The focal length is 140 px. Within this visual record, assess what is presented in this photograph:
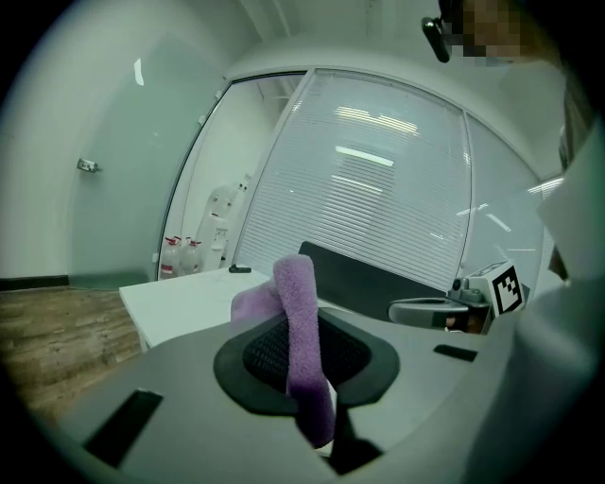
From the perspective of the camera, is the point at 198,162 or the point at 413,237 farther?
the point at 198,162

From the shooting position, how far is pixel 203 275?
501 millimetres

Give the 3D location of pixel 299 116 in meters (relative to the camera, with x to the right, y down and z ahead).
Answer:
(-0.014, -0.825, 0.782)

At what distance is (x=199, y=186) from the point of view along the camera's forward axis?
1559mm

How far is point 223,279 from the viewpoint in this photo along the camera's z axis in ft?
1.782

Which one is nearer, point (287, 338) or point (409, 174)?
point (287, 338)

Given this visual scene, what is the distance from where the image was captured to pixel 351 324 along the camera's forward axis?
7.3 cm

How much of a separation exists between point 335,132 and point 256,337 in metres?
0.991

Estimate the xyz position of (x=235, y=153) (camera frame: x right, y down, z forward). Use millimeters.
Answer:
(-1028, -1358, 1934)

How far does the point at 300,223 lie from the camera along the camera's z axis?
0.758 meters

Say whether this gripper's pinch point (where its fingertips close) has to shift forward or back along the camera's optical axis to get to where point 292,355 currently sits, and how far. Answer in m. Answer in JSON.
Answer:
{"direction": "back", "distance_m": 0.031}

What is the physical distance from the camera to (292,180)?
0.773m

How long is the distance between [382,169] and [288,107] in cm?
76.4

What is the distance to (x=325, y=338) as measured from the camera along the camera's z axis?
3.14 inches

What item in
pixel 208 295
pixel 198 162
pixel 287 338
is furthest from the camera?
pixel 198 162

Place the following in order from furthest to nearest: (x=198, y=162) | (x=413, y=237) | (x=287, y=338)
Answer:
(x=198, y=162) > (x=413, y=237) > (x=287, y=338)

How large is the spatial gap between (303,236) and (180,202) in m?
1.612

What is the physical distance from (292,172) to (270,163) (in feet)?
0.531

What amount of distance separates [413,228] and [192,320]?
37.76 inches

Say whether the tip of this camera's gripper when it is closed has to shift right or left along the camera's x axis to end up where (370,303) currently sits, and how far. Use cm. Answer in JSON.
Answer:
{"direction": "right", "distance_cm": 32.2}

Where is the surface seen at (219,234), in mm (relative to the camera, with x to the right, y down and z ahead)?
(-1192, -72, 1925)

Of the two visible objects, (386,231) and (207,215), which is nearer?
(386,231)

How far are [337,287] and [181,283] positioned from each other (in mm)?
643

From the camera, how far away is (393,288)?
23.32 inches

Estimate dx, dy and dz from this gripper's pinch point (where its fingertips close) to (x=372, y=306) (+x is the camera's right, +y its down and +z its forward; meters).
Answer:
(0.337, 0.271, 0.501)

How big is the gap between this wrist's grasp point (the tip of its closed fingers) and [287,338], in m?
0.034

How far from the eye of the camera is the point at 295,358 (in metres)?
0.078
